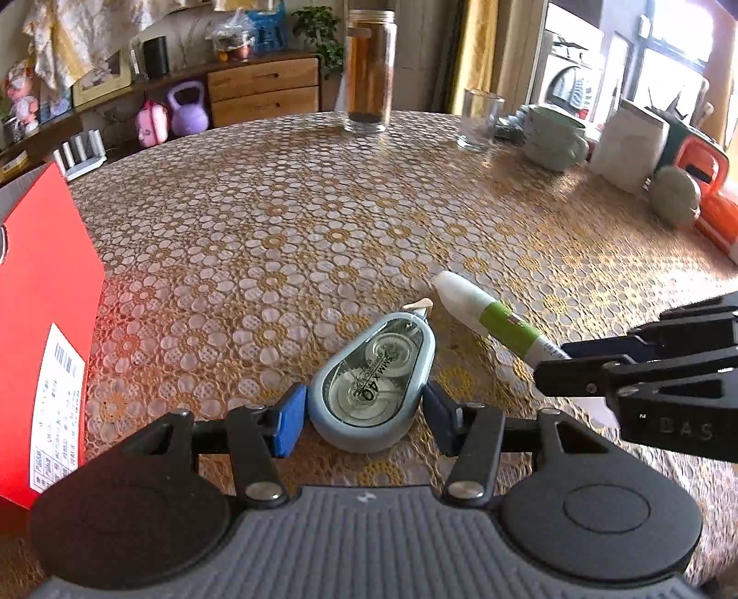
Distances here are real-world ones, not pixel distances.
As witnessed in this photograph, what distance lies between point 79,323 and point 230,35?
1.559 metres

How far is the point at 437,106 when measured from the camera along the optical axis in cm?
147.9

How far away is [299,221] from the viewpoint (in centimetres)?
27.3

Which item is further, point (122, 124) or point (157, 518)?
point (122, 124)

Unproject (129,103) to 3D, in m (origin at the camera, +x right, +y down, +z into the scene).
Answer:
(-1.192, -1.023, 1.207)

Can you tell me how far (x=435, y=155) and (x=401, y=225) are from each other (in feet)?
0.563

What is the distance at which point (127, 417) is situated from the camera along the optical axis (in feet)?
0.490

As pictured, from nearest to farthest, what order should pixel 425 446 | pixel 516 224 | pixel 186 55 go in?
1. pixel 425 446
2. pixel 516 224
3. pixel 186 55

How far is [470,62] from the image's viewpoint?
1.237 meters

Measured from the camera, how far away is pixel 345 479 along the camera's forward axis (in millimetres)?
141

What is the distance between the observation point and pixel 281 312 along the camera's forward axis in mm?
206

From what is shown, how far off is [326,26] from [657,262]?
1688 millimetres

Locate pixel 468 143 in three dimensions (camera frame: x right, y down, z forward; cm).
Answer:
(13.7, -21.6, 40.9)

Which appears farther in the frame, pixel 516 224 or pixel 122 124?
pixel 122 124

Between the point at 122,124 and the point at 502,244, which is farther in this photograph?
the point at 122,124

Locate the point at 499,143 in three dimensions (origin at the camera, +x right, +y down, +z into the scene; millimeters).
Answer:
(198, -243, 444)

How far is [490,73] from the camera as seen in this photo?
4.251ft

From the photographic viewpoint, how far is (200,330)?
193mm

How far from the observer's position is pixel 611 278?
24.8 cm

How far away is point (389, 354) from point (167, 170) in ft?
1.214

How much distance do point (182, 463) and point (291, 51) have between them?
1823 mm

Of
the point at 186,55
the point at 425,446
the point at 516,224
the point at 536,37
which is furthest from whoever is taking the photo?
the point at 186,55

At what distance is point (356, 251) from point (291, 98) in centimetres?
146.0
